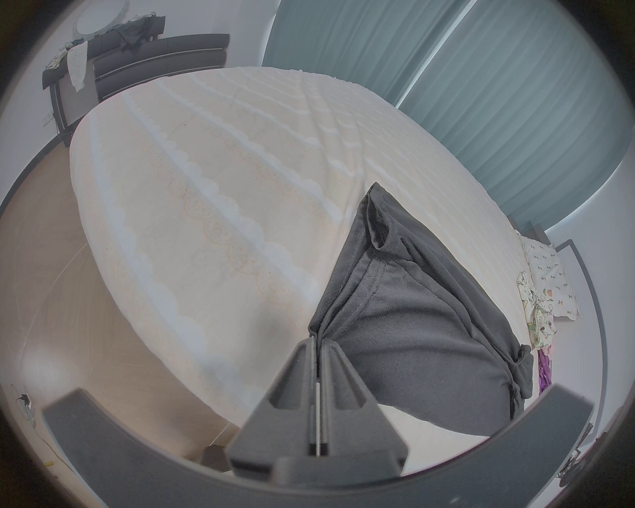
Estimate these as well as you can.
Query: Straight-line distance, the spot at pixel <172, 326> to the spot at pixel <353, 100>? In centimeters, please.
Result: around 74.2 cm
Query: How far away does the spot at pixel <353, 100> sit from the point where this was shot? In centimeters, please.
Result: around 47.5 cm
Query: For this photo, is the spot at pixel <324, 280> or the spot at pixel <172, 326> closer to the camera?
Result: the spot at pixel <172, 326>
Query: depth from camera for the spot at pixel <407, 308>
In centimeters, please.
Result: around 13.2 cm
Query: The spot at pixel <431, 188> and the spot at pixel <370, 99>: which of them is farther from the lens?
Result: the spot at pixel <370, 99>
